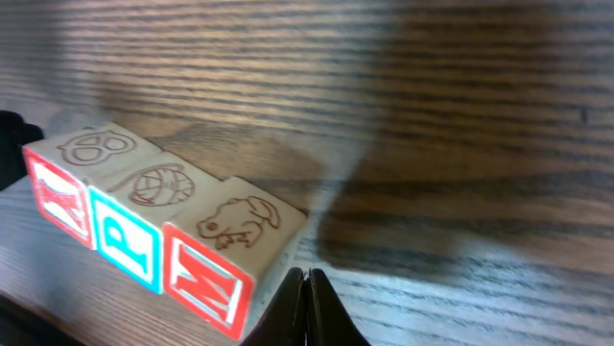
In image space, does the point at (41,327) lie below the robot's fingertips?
yes
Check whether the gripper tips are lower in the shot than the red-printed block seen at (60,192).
yes
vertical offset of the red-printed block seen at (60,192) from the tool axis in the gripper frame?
2.4 cm up
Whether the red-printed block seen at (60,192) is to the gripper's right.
no
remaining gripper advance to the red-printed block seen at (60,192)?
around 1.5 cm
